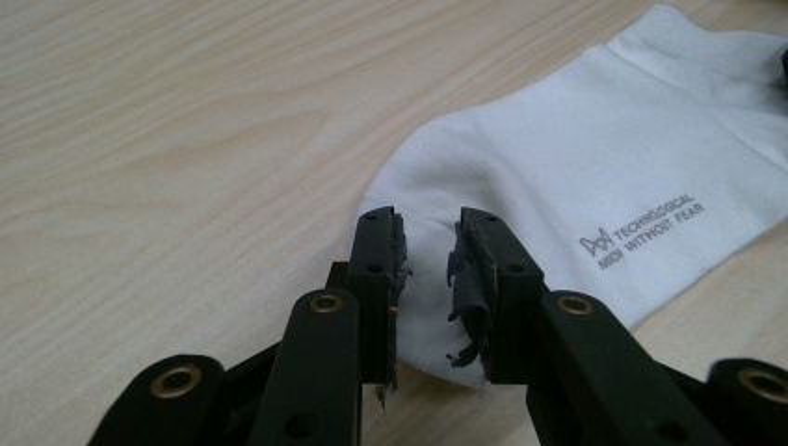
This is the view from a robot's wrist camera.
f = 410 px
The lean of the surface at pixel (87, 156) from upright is 90°.
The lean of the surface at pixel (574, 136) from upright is 90°.
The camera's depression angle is 64°.
